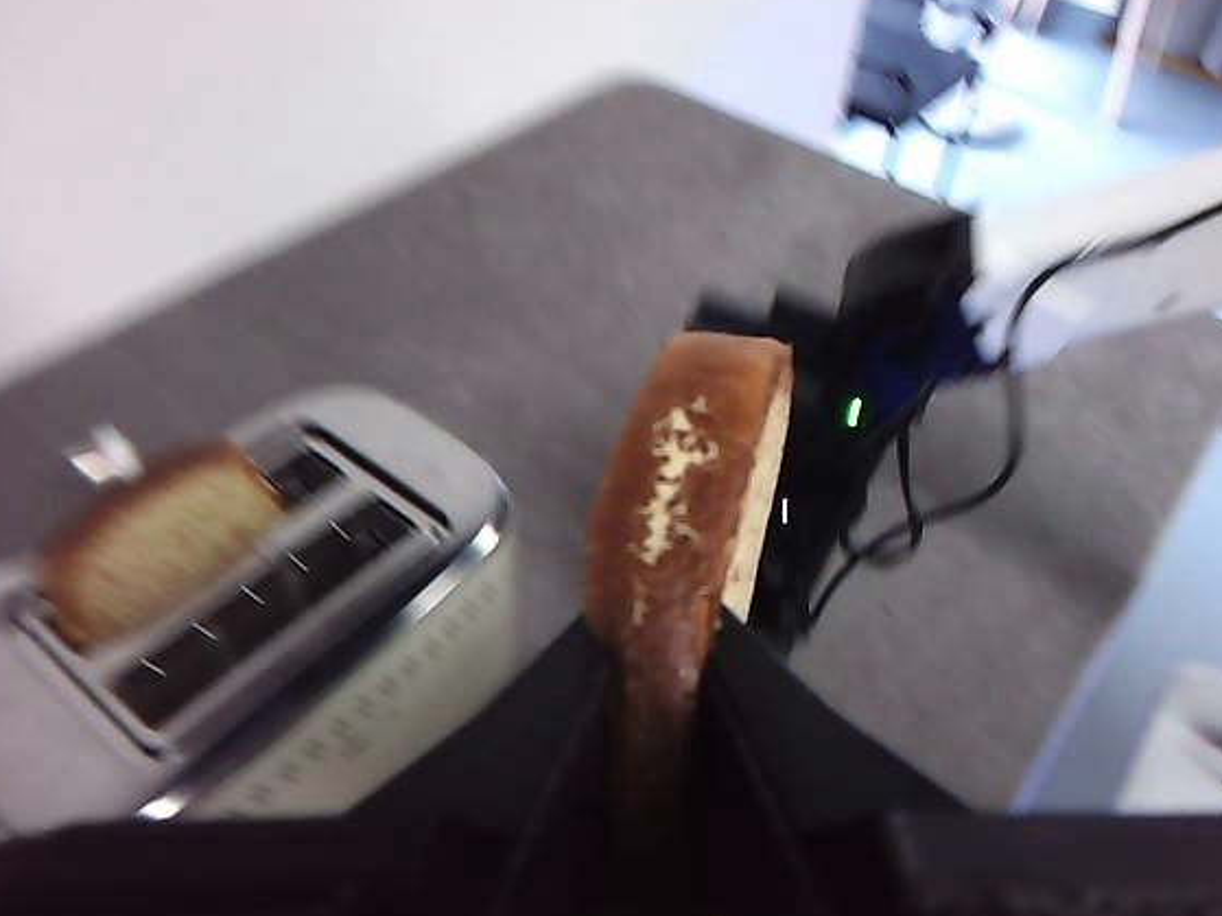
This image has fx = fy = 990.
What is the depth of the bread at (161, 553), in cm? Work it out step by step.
Physical size ≈ 5.8 cm
Opposite edges: (118, 489), (189, 595)
Size in the image = sqrt((189 - 118)^2 + (595 - 489)^2) = 128 px
Distance = focal length * physical size / size in the image = 990 * 5.8 / 128 = 44.9 cm
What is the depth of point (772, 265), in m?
0.968
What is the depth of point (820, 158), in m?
1.119
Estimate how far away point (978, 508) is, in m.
0.760
